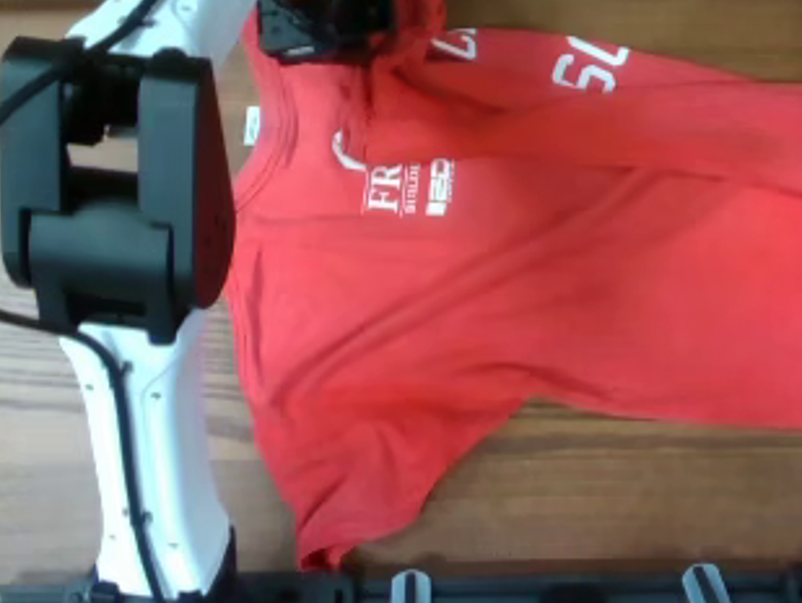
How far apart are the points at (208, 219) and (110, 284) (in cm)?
5.6
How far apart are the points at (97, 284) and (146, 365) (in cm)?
5.1
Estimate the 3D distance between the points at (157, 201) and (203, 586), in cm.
25.9
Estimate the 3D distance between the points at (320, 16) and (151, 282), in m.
0.323
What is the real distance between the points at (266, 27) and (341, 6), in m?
0.073
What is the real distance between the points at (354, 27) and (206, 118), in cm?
32.8
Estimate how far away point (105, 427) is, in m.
0.610
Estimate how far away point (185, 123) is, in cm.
52.7
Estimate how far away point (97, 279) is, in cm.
55.5
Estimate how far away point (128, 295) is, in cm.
56.3
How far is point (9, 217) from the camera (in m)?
0.545
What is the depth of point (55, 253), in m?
0.549
